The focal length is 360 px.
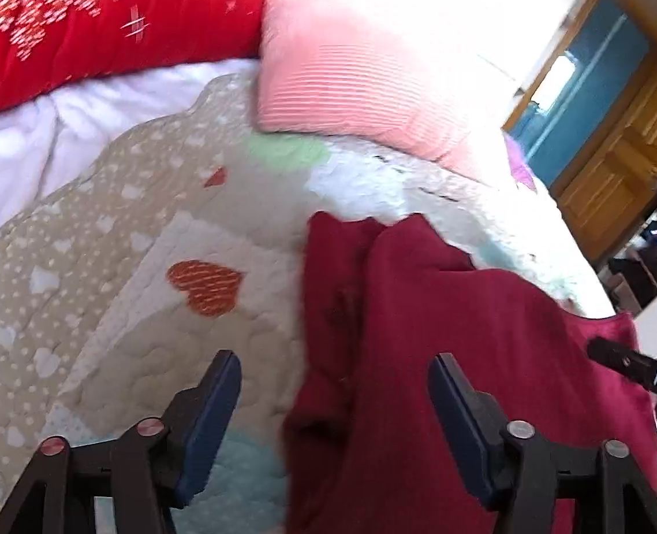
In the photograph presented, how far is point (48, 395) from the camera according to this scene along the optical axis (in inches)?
4.39

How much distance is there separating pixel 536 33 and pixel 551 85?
1.136m

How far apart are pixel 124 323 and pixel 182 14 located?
369mm

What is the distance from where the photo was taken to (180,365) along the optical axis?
15.7 cm

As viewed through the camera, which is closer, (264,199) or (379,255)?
(379,255)

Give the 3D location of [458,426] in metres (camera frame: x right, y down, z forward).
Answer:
(0.035, 0.042, 0.084)

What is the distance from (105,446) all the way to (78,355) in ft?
0.287

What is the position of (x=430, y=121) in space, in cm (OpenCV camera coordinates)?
(12.4, -17.9, 39.9)

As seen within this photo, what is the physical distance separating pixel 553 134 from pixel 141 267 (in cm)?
342.8

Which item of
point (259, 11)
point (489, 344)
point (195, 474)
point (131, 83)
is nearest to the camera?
point (195, 474)

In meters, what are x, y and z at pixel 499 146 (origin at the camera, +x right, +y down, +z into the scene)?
(0.258, -0.184, 0.473)

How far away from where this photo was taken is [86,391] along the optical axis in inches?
4.88

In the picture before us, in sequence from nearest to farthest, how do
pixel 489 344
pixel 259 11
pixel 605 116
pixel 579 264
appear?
1. pixel 489 344
2. pixel 259 11
3. pixel 579 264
4. pixel 605 116

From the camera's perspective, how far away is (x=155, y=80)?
1.184 feet

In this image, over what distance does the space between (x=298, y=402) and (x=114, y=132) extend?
0.262 metres

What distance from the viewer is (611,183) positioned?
2.094 metres

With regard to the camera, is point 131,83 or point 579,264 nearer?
point 131,83

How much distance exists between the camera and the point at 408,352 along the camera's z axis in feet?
0.563

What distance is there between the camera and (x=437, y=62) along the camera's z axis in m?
0.388

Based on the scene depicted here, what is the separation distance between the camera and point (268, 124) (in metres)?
0.319

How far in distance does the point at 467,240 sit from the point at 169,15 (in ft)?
1.383

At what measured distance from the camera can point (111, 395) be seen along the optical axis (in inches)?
5.11

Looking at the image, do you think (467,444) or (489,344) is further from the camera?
(489,344)
